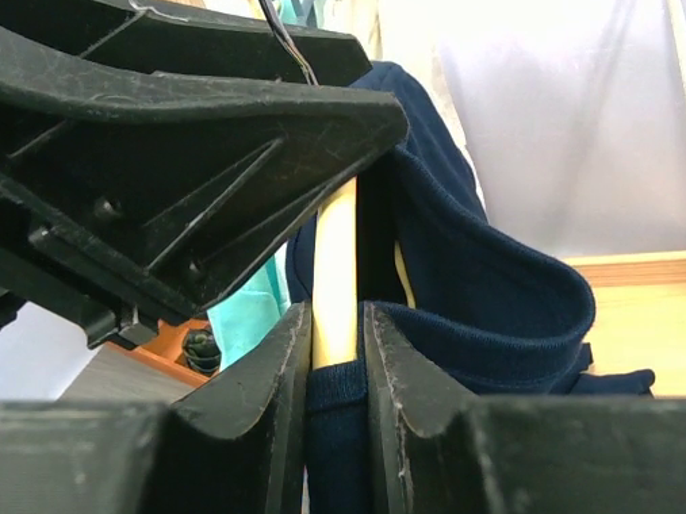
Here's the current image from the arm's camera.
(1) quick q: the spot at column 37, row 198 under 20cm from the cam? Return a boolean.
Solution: True
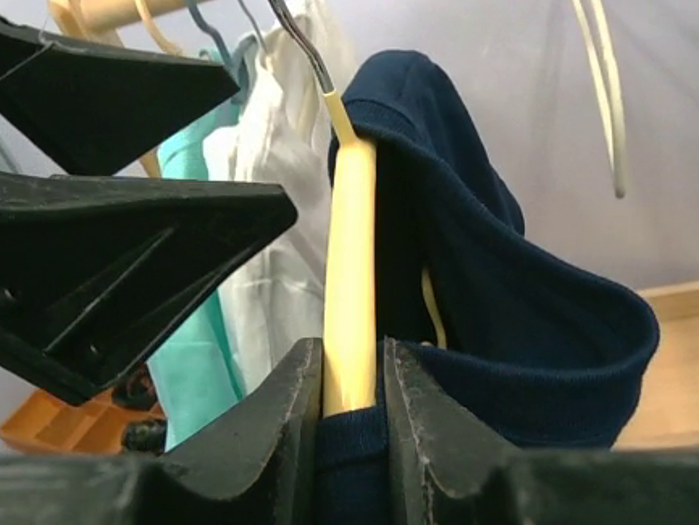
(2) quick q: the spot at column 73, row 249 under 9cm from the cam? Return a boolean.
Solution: False
